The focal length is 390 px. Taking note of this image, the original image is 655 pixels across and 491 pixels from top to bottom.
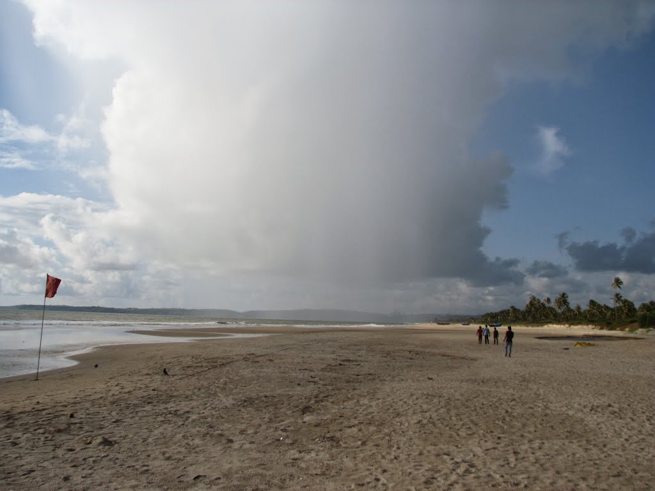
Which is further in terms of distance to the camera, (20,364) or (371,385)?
(20,364)

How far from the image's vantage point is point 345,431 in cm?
1013

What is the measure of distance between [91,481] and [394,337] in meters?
51.8

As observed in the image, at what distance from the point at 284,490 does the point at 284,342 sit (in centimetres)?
3293

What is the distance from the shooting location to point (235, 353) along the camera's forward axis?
90.5ft

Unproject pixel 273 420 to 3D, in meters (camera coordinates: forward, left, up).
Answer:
(11.11, 1.55, -5.01)

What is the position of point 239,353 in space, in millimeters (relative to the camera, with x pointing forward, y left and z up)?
(28062, 6357, -7790)

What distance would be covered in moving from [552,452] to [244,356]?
20.4 m

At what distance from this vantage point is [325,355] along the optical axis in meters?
27.2

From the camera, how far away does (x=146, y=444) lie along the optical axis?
8.98m

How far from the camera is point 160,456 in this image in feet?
27.0

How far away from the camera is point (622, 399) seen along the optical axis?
567 inches

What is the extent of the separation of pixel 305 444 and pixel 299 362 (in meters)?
14.1

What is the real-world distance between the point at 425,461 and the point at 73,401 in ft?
37.5

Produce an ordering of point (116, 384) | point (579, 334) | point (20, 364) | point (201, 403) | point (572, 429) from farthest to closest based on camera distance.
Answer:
point (579, 334) > point (20, 364) > point (116, 384) > point (201, 403) > point (572, 429)

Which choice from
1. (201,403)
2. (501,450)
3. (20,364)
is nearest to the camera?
(501,450)

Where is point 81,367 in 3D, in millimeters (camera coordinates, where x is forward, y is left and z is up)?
(21047, 13331, -6640)

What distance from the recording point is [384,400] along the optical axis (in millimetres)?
13523

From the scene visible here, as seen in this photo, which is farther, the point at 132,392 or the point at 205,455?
the point at 132,392

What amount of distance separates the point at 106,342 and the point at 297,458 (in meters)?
37.1

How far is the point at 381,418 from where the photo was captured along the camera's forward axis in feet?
37.0

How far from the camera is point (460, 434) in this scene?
9922 millimetres

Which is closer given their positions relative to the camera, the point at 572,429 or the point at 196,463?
the point at 196,463
